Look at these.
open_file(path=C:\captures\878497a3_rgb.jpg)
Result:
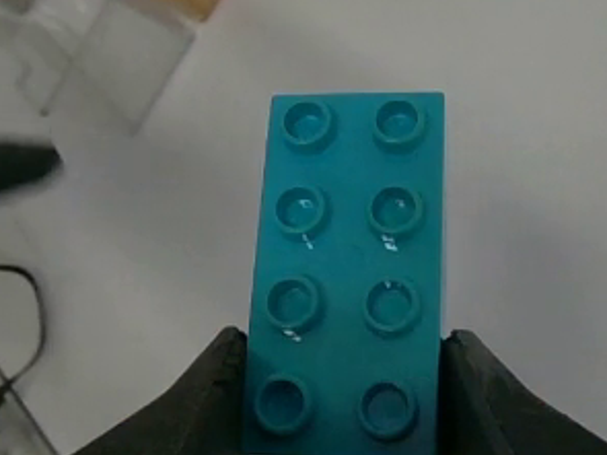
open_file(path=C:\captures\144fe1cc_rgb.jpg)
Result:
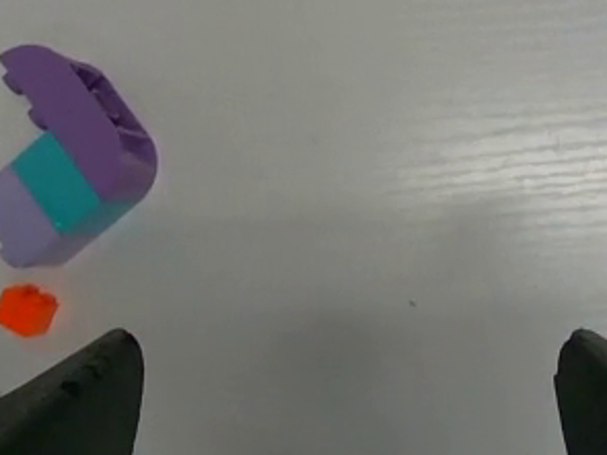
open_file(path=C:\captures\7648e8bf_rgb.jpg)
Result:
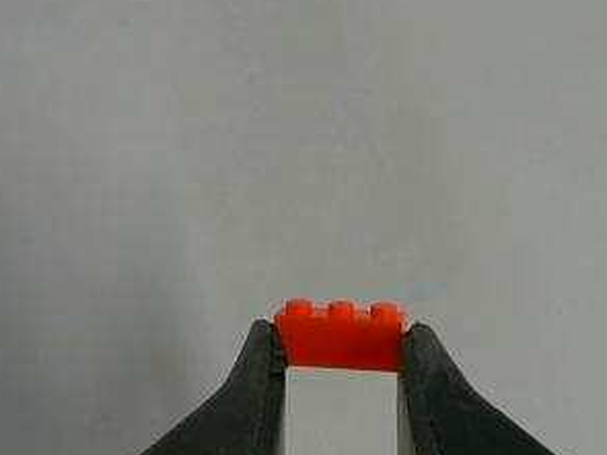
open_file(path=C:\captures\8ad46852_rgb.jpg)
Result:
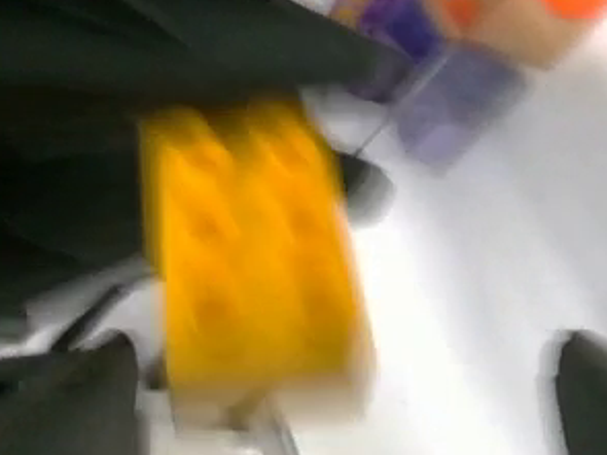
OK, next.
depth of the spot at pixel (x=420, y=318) 418 millimetres
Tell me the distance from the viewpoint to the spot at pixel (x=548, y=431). 349 millimetres
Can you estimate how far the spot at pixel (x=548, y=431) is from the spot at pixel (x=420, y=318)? 93 millimetres
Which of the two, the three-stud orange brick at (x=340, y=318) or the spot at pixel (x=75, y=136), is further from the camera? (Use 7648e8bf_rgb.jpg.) The spot at pixel (x=75, y=136)
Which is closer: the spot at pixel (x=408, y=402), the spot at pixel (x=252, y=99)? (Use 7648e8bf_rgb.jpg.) The spot at pixel (x=408, y=402)
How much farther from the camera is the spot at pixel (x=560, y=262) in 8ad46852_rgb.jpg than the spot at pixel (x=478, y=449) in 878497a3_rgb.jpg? 262 millimetres
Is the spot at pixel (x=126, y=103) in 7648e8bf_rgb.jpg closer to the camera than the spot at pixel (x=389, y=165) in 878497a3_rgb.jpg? No
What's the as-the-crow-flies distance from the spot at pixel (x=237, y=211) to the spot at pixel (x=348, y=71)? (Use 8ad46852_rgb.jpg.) 34 millimetres
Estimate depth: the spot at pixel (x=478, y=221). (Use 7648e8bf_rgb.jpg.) 315 millimetres
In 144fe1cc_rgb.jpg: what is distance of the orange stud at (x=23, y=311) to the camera 303 millimetres
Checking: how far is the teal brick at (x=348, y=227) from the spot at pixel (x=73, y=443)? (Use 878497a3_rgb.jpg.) 388 millimetres
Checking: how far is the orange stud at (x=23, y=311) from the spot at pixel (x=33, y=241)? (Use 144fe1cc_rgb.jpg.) 34 millimetres
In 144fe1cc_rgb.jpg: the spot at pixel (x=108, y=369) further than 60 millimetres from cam Yes
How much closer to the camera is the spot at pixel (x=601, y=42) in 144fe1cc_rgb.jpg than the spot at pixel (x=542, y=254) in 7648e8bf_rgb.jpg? 45 millimetres
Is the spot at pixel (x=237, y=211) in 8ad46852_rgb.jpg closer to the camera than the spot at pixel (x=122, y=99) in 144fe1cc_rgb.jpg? Yes
